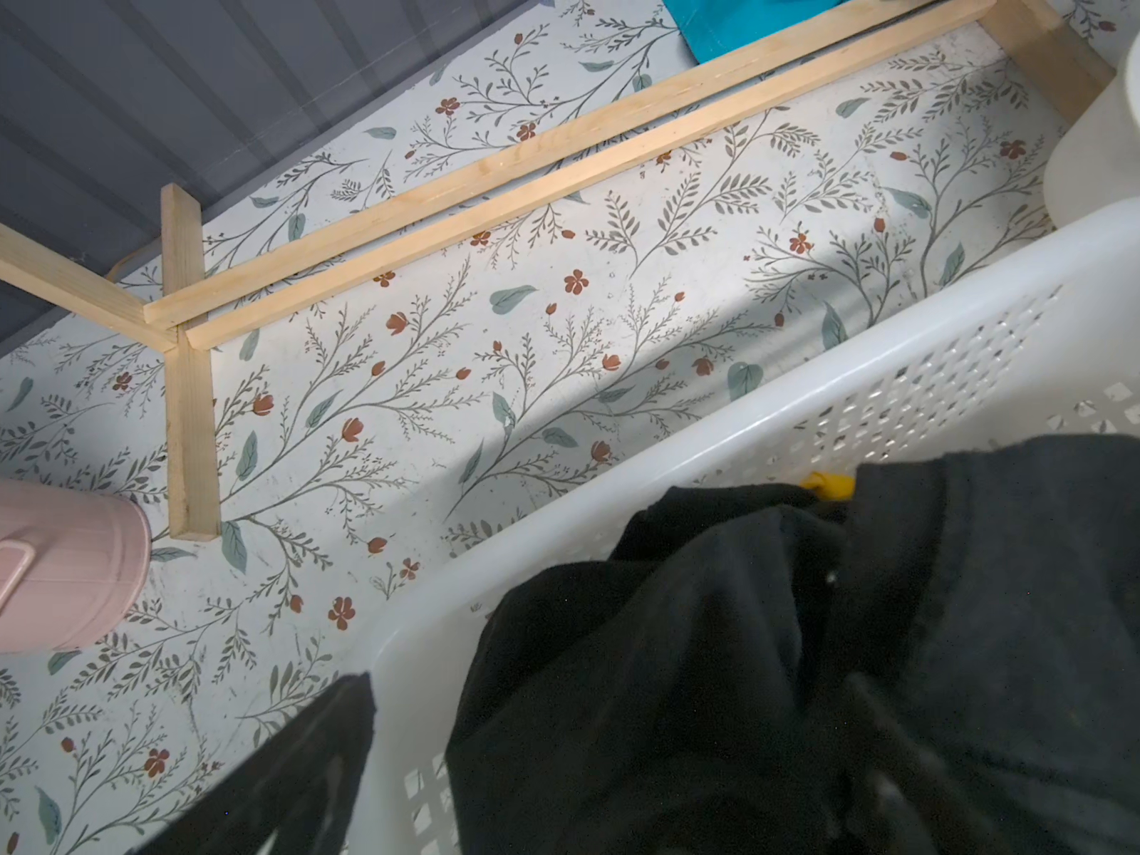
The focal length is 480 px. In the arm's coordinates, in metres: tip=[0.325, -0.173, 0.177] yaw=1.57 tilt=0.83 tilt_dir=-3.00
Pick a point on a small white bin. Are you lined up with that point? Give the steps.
Small white bin: pixel (1120, 330)
Where the gripper would land, going straight down: (648, 647)
Offset right in the image ≈ 0.192 m
Offset up in the image ≈ 0.111 m
Image right, in the arm's axes = (cos(yaw), sin(yaw)) = (cos(1.57), sin(1.57)) = (0.001, 1.000)
Image up, in the arm's axes = (-sin(yaw), cos(yaw)) = (-1.000, 0.001)
Move = offset right * image right + offset up * image up = 0.192 * (0.001, 1.000) + 0.111 * (-1.000, 0.001) = (-0.111, 0.192) m
Target = tip + move = (0.325, -0.173) + (-0.111, 0.192) = (0.214, 0.019) m
Distance to move = sqrt((-0.111)^2 + 0.192^2) = 0.222 m
Lined up (within 0.02 m)? 0.222 >= 0.02, so no
